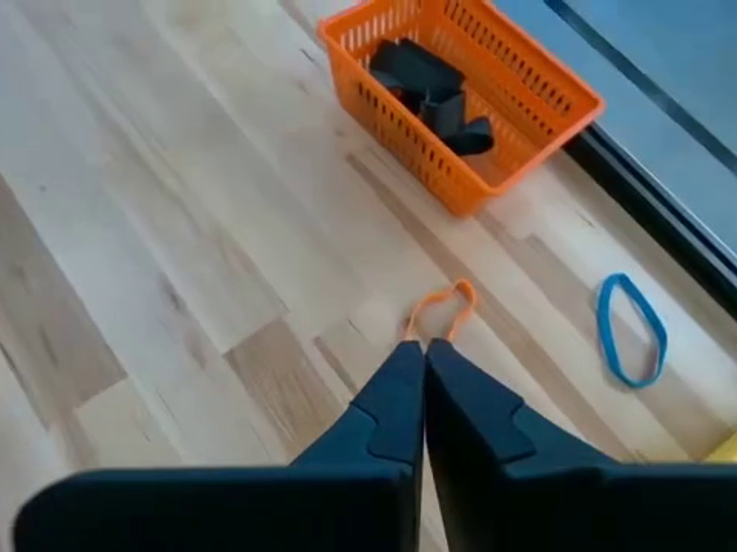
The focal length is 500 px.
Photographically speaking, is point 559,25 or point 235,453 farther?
point 559,25

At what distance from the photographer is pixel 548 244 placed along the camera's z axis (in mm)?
328

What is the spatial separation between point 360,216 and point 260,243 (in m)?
0.064

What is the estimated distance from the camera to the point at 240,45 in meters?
0.360

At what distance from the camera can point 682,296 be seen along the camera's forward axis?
325mm

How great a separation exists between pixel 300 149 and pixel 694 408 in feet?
0.971

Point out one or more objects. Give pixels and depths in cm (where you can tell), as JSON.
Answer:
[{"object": "red-orange basket", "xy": [456, 92], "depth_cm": 31.2}, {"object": "blue band", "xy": [631, 328]}, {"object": "small orange rubber band", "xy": [441, 312]}]

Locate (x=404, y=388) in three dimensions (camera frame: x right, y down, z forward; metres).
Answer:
(0.006, 0.018, 0.079)

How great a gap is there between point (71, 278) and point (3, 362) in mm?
53

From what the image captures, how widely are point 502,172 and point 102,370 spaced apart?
0.896 ft

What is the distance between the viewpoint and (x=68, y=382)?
0.842 feet

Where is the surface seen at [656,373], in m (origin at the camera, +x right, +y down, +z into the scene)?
(0.176, 0.060, 0.298)

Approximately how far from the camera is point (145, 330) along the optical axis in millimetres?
272

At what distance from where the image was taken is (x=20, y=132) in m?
0.309

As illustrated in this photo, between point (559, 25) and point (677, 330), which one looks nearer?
point (677, 330)

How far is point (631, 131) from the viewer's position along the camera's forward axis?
5.192 feet

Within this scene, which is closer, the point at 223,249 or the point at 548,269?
the point at 223,249

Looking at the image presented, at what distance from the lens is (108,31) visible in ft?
1.146
